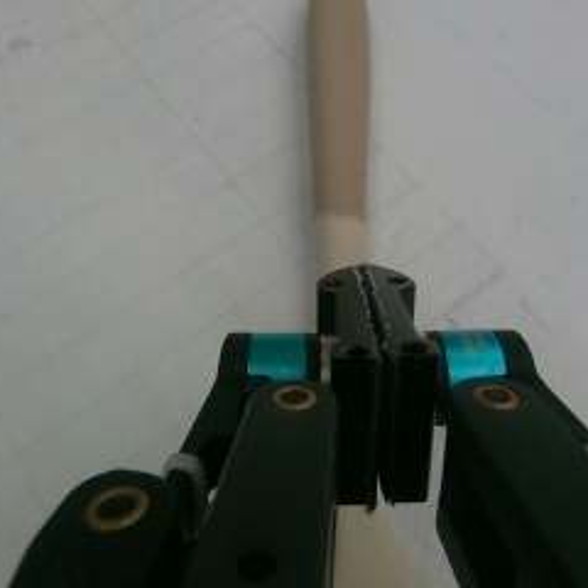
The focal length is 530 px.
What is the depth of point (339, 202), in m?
0.168
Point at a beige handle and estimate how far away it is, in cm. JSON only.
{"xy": [336, 30], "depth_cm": 20.1}
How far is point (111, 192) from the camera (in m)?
0.175
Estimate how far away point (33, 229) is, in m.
0.170
